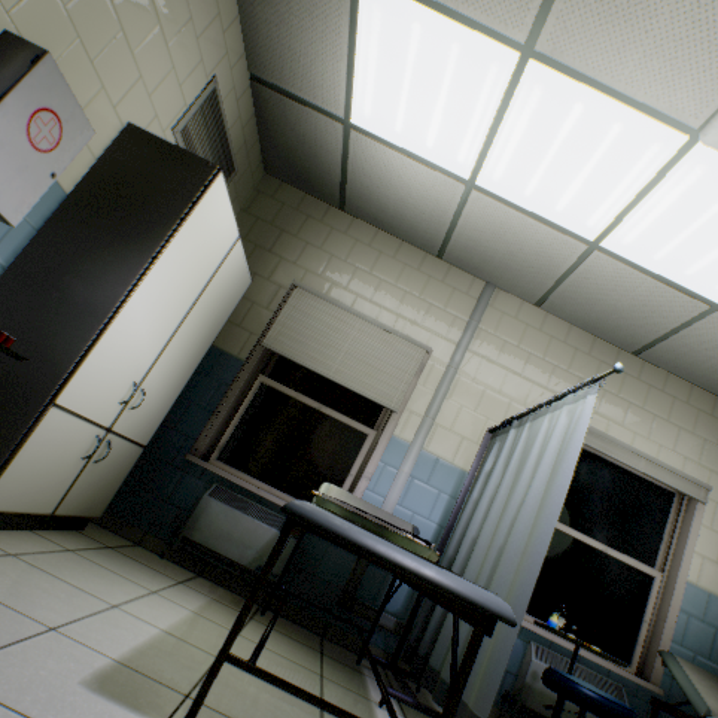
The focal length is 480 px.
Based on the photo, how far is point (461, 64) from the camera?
9.44ft

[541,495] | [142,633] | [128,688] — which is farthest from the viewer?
[541,495]

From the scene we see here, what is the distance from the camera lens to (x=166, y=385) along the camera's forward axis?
3.24 metres

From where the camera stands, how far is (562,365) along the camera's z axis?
4.23m

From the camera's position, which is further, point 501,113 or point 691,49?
point 501,113

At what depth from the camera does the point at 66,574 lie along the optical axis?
2144mm

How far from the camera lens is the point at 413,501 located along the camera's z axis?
3.72 m

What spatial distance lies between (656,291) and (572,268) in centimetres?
63

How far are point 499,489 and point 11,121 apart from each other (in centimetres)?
285

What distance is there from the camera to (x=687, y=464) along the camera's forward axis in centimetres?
399

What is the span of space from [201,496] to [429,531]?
179 centimetres

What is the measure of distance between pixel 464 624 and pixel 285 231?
353 centimetres

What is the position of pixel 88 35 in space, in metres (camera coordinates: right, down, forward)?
(-1.22, -1.46, 2.40)

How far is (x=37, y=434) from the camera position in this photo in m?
2.23

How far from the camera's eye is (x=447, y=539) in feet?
10.9

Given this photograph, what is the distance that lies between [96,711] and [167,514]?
248cm

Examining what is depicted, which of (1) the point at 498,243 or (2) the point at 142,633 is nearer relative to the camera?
(2) the point at 142,633

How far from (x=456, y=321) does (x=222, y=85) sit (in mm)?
2488

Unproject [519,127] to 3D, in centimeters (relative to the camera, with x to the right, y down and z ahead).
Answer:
(99, -139, 301)

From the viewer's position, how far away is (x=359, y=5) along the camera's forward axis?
2.89 m

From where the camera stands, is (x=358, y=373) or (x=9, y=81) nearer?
(x=9, y=81)

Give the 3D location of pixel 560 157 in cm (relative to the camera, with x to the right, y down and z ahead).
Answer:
(126, -124, 303)

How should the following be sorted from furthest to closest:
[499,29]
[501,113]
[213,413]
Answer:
[213,413]
[501,113]
[499,29]
